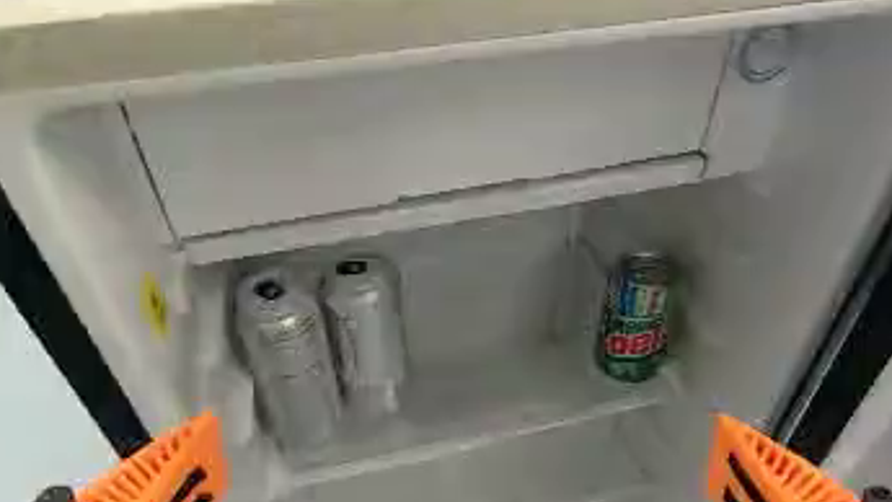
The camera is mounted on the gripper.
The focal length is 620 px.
Between the green can and the fridge, the nearer to the camera turns out to be the fridge.
The estimated width of the green can is 6 cm.
The real-world distance between the green can and the fridge is approximately 36 cm.
